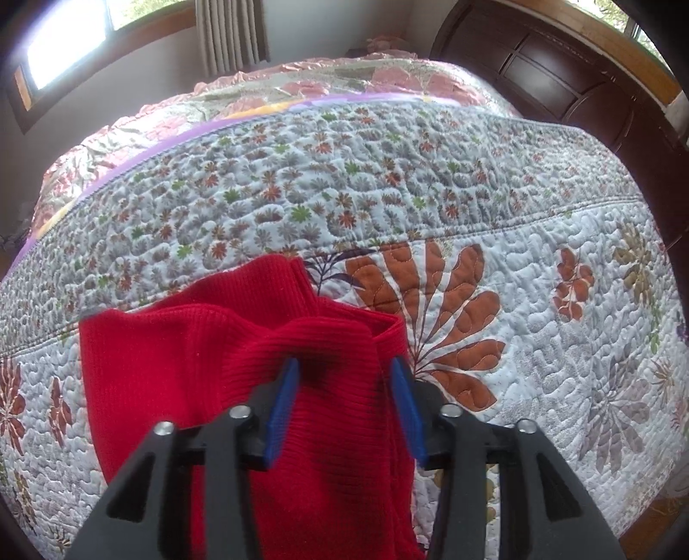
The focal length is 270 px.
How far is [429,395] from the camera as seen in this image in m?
0.082

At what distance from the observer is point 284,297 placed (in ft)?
0.527

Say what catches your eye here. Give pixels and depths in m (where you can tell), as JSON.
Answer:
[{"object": "red knit garment", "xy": [241, 387], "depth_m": 0.118}, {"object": "quilted bedspread", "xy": [538, 301], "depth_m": 0.214}, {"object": "bright window", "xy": [64, 47]}, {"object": "dark wooden panelled headboard", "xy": [572, 86]}, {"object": "pleated curtain", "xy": [232, 34]}]

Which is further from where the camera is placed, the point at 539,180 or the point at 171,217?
the point at 539,180

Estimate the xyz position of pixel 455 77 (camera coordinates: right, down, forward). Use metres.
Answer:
(0.381, -0.738, 0.620)

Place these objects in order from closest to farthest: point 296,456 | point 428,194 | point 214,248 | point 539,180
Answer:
point 296,456 → point 214,248 → point 428,194 → point 539,180

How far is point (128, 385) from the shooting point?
0.121m

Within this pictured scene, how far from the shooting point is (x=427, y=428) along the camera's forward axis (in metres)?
0.068

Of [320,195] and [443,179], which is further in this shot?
[443,179]

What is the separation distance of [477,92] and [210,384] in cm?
99.2

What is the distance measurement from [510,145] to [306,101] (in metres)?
0.253

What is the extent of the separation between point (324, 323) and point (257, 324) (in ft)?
0.190

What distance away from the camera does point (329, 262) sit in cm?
18.6

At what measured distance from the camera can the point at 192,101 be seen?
2.240ft

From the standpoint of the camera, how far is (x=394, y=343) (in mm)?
149

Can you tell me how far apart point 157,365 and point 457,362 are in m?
0.213

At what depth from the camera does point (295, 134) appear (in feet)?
0.668

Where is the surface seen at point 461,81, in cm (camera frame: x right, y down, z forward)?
(40.0, -72.0, 61.5)
